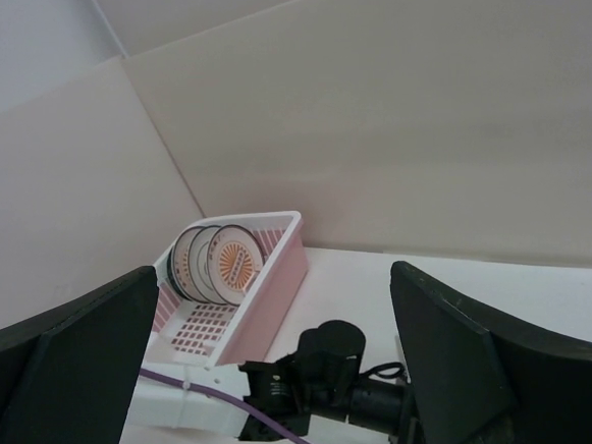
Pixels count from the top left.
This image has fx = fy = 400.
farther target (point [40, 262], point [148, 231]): point [148, 231]
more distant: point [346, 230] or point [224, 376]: point [346, 230]
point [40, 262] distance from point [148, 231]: 27 cm
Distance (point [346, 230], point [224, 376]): 55 cm
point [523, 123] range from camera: 61 cm
